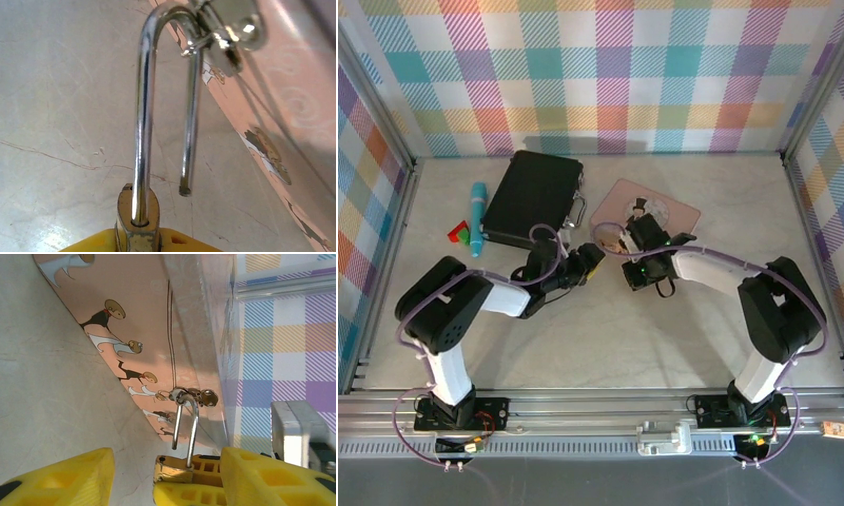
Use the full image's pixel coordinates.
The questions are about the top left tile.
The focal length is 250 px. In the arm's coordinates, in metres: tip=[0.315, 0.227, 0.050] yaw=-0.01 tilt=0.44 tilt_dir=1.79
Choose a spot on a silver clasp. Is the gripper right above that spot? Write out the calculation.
Silver clasp: pixel (223, 35)
Spot straight below the gripper: (138, 244)
Error right in the picture ≈ 0.023 m
Error up in the picture ≈ 0.061 m
Picture right, in the arm's axes = (cos(yaw), sin(yaw)) = (cos(-0.01), sin(-0.01)) = (1.000, -0.010)
Picture up, in the arm's axes = (-sin(yaw), cos(yaw)) = (0.010, 1.000)
Move = error right × picture right + error up × picture up = 0.023 × (1.000, -0.010) + 0.061 × (0.010, 1.000) = (0.024, 0.061) m
Target = tip + move = (0.315, 0.227) + (0.024, 0.061) = (0.339, 0.288) m
Distance to move = √(0.024² + 0.061²) = 0.066 m
Lined up (within 0.02 m)? 0.066 ≥ 0.02, so no
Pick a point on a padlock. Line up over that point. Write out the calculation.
Padlock: pixel (138, 210)
Spot straight below the gripper: (138, 244)
Error right in the picture ≈ 0.003 m
Error up in the picture ≈ 0.020 m
Picture right, in the arm's axes = (cos(yaw), sin(yaw)) = (cos(-0.01), sin(-0.01)) = (1.000, -0.010)
Picture up, in the arm's axes = (-sin(yaw), cos(yaw)) = (0.010, 1.000)
Move = error right × picture right + error up × picture up = 0.003 × (1.000, -0.010) + 0.020 × (0.010, 1.000) = (0.003, 0.020) m
Target = tip + move = (0.315, 0.227) + (0.003, 0.020) = (0.318, 0.247) m
Distance to move = √(0.003² + 0.020²) = 0.02022 m
Lined up before moving (within 0.02 m)? 0.02022 ≥ 0.02, so no
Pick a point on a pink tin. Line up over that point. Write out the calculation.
Pink tin: pixel (290, 92)
Spot straight below the gripper: (138, 244)
Error right in the picture ≈ 0.036 m
Error up in the picture ≈ 0.047 m
Picture right, in the arm's axes = (cos(yaw), sin(yaw)) = (cos(-0.01), sin(-0.01)) = (1.000, -0.010)
Picture up, in the arm's axes = (-sin(yaw), cos(yaw)) = (0.010, 1.000)
Move = error right × picture right + error up × picture up = 0.036 × (1.000, -0.010) + 0.047 × (0.010, 1.000) = (0.036, 0.047) m
Target = tip + move = (0.315, 0.227) + (0.036, 0.047) = (0.351, 0.274) m
Distance to move = √(0.036² + 0.047²) = 0.059 m
Lined up before moving (within 0.02 m)? 0.059 ≥ 0.02, so no
